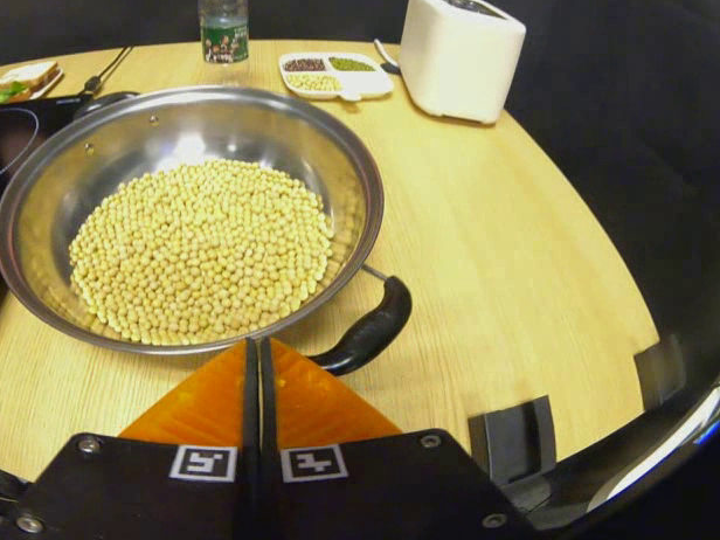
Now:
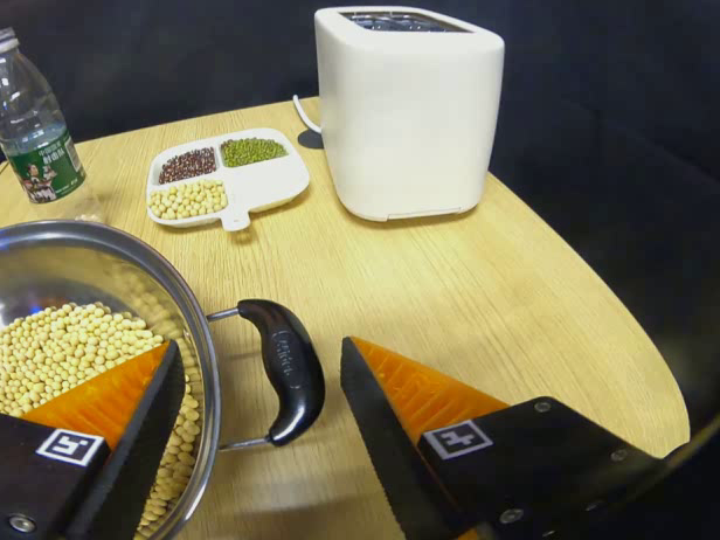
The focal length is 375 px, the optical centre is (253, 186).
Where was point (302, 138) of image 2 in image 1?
[383, 66]
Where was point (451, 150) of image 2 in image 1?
[486, 86]
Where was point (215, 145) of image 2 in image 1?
[324, 57]
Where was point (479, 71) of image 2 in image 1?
[510, 45]
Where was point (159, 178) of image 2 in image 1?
[287, 68]
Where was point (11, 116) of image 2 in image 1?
[222, 3]
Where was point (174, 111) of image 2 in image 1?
[284, 33]
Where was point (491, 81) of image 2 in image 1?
[515, 52]
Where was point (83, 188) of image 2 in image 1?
[245, 65]
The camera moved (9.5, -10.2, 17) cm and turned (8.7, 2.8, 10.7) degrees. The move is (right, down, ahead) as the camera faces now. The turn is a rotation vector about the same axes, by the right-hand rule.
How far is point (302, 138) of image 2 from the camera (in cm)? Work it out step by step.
Match in image 1: (383, 66)
Lens distortion: too large to triangulate
Depth ≈ 43.7 cm
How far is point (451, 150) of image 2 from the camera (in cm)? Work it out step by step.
Match in image 1: (486, 86)
Lens distortion: too large to triangulate
Depth ≈ 23.5 cm
